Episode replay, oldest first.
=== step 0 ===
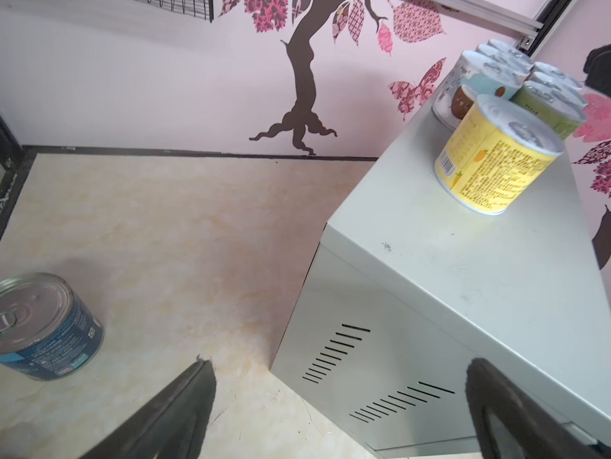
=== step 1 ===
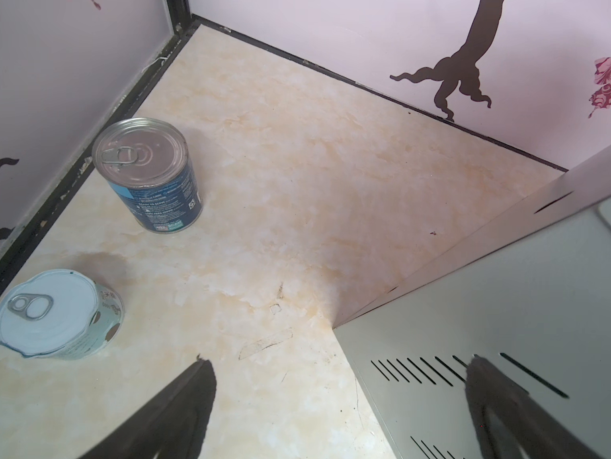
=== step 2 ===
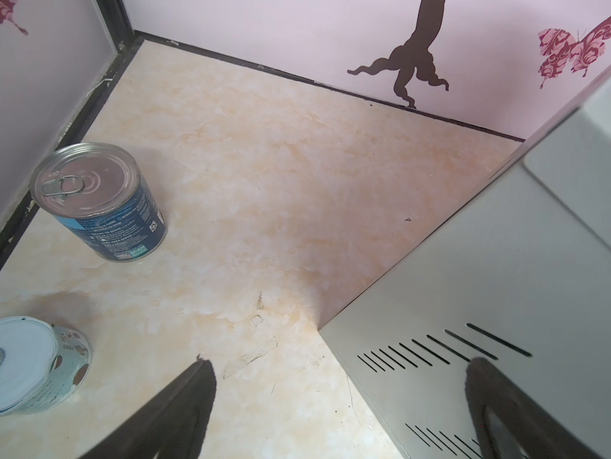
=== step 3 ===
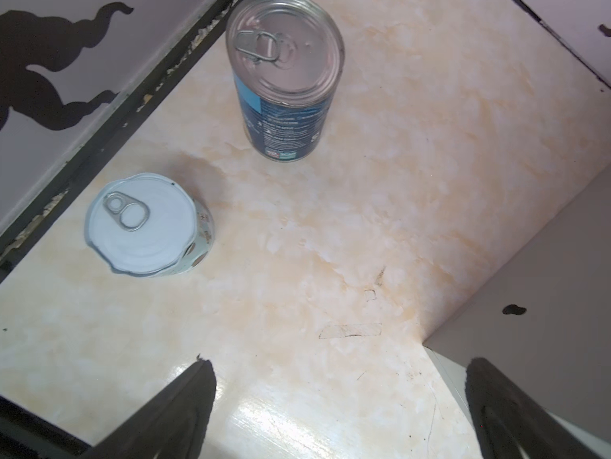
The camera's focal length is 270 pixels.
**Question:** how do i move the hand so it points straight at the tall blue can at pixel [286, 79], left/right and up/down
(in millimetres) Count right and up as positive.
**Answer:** (-35, 88)

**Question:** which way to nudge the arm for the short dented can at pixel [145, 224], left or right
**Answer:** left

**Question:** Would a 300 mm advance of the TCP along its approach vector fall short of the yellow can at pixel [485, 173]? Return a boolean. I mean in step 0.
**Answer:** false

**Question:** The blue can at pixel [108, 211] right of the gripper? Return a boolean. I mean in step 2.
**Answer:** false

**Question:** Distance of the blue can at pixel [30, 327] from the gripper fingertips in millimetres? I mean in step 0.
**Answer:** 383

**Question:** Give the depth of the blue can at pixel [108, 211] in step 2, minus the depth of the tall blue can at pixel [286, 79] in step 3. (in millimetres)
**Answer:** 66

